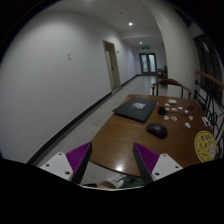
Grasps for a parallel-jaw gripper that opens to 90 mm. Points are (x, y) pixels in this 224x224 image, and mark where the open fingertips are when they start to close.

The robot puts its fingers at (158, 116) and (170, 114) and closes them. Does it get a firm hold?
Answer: No

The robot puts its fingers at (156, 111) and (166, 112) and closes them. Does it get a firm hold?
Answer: Yes

